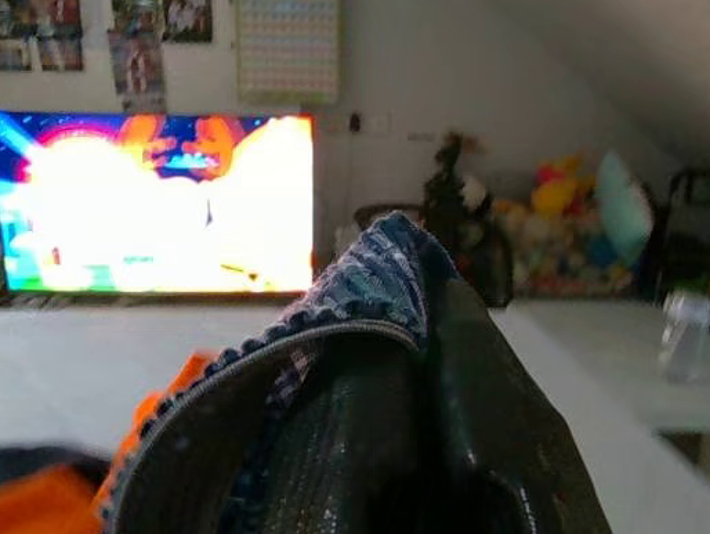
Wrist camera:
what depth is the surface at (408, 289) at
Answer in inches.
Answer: 3.2 inches.
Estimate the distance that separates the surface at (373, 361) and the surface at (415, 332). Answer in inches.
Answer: 0.4 inches.
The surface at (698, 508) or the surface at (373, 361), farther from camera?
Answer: The surface at (698, 508).
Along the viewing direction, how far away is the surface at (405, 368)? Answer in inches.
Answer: 2.7 inches.
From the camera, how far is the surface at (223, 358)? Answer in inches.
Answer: 2.8 inches.
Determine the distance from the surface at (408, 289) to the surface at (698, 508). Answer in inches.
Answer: 16.5 inches.
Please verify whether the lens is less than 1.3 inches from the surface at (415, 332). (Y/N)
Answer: N.
